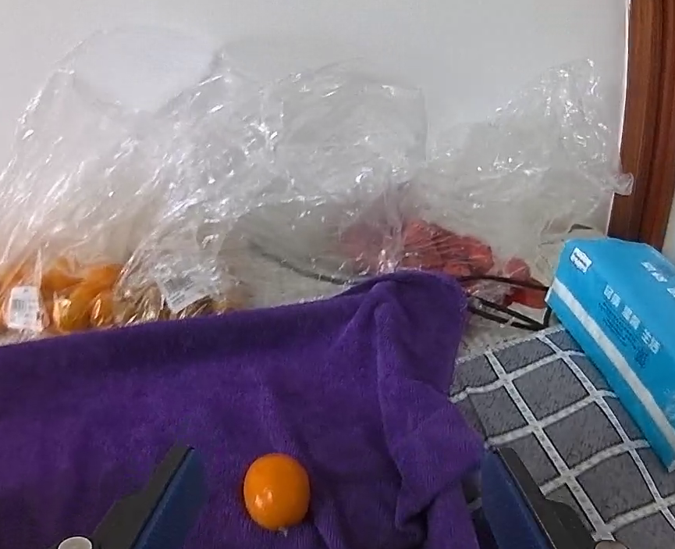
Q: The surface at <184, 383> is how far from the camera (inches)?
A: 11.7 in
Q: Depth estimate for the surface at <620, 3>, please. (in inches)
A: 15.9 in
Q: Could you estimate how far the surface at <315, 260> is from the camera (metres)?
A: 0.349 m
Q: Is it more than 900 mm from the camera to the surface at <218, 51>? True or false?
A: False
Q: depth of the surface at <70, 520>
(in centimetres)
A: 20.5 cm
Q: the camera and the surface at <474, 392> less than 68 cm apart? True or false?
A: True
